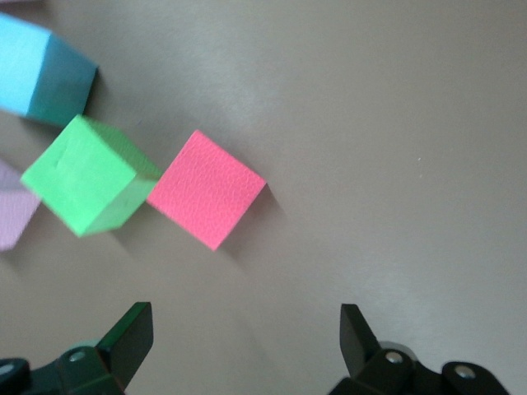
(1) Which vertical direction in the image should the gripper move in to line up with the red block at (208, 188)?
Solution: up
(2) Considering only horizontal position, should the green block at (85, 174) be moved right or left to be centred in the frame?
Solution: right
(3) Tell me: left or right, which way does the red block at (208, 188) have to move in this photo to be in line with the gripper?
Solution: right
